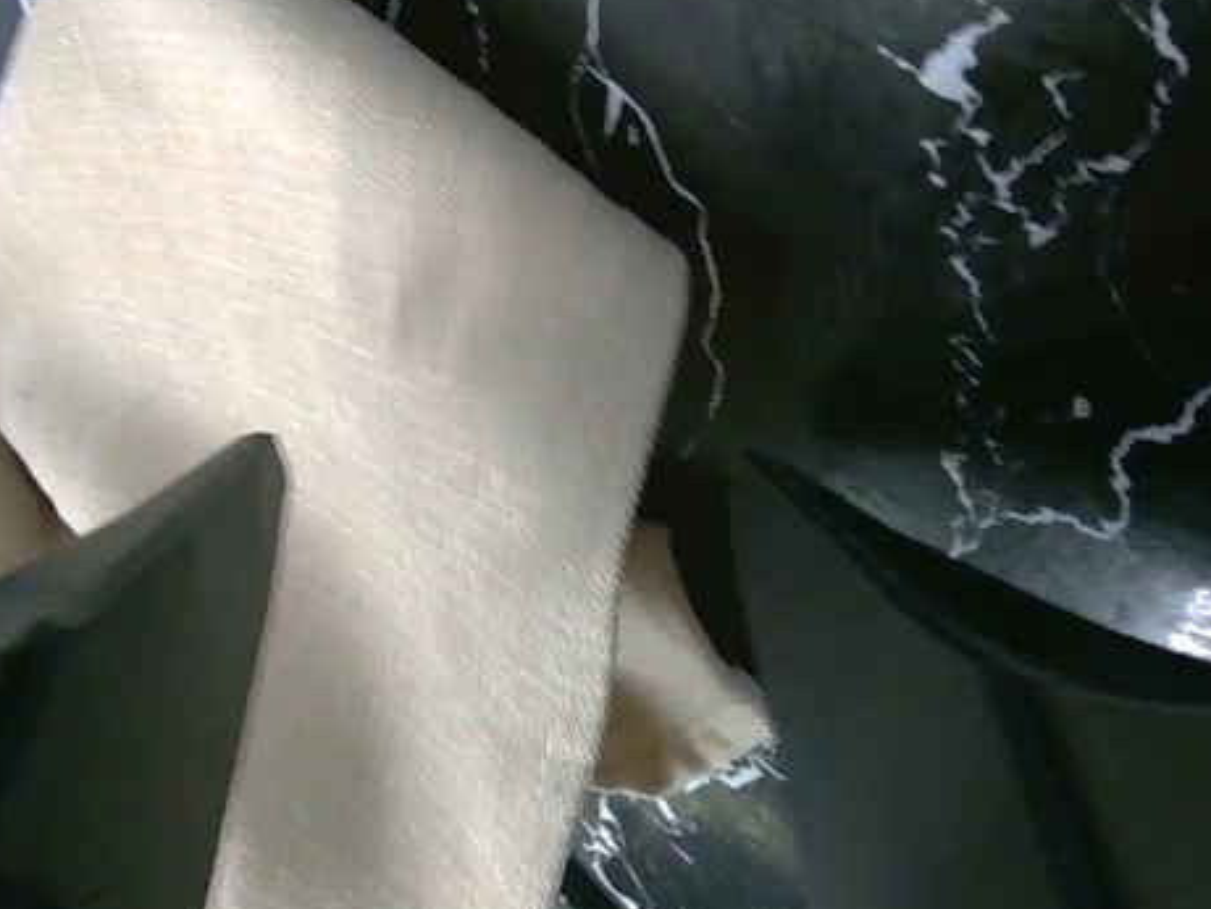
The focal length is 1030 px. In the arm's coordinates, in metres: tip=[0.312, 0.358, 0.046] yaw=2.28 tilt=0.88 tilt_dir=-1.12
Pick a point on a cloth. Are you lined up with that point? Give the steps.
Cloth: at (232, 219)
Going straight down, the gripper lands at: (576, 413)
Error right in the image ≈ -0.076 m
Error up in the image ≈ 0.005 m
Image right, in the arm's axes = (cos(yaw), sin(yaw)) = (cos(2.28), sin(2.28)) = (-0.651, 0.759)
Image up, in the arm's axes = (-sin(yaw), cos(yaw)) = (-0.759, -0.651)
Move = error right × image right + error up × image up = -0.076 × (-0.651, 0.759) + 0.005 × (-0.759, -0.651) = (0.046, -0.061) m
Target = tip + move = (0.312, 0.358) + (0.046, -0.061) = (0.358, 0.297) m
Distance to move = √(0.046² + (-0.061)²) = 0.076 m
Lined up (within 0.02 m)? 0.076 ≥ 0.02, so no
